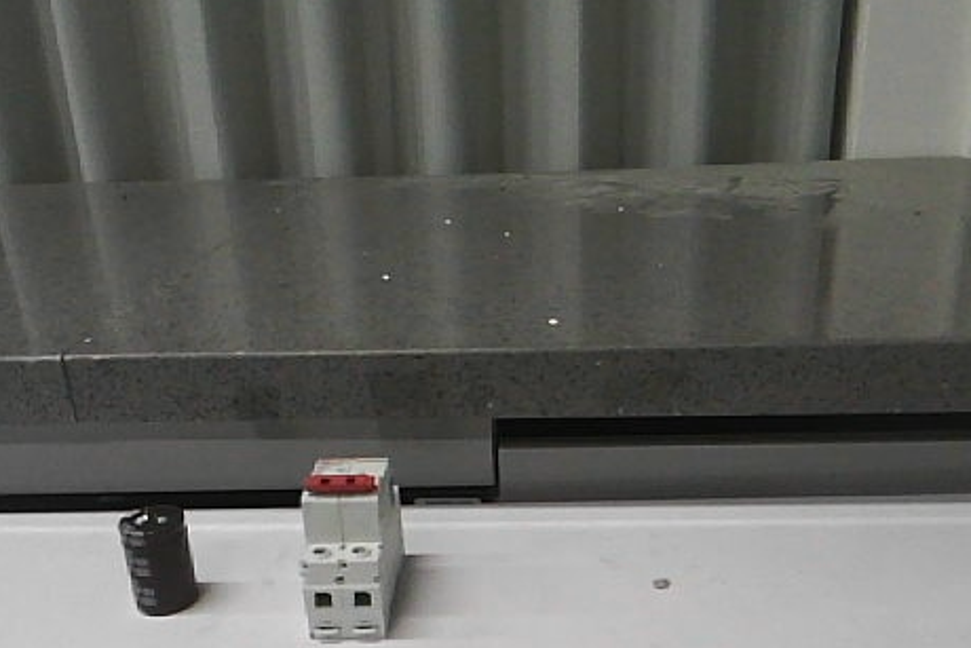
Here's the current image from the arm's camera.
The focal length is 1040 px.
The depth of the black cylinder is 488 millimeters.
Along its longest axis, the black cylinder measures 52 millimeters.
